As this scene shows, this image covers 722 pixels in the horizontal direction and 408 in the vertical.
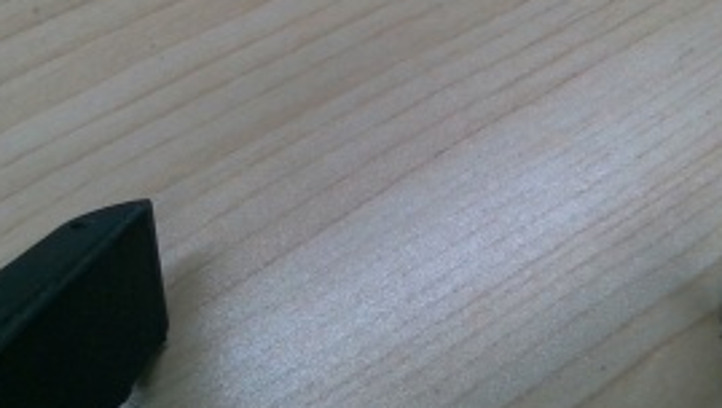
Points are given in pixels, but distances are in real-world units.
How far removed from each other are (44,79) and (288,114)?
0.047m

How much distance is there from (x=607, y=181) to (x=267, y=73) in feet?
0.215

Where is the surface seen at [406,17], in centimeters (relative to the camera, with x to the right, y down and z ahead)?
(0.9, -3.8, 11.7)

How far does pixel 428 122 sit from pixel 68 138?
6.6 cm

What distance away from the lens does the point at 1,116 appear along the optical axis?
0.107 metres

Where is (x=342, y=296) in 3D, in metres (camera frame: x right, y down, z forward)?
(-0.003, 0.015, 0.093)

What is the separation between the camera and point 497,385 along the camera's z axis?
0.086 metres

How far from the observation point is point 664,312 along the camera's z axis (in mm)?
89

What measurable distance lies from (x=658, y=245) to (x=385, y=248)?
45mm

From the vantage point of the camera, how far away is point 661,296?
9.1 cm

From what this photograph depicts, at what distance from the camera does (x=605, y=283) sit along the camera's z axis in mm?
92

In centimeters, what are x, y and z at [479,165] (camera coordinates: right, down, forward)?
(2.1, -0.7, 10.2)

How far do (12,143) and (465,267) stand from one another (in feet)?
0.275

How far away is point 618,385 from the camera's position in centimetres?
8.5

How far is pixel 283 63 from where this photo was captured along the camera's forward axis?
0.112m

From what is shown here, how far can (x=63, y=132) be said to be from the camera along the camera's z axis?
107 mm

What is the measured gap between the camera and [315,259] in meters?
0.096

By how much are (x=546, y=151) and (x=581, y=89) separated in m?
0.016
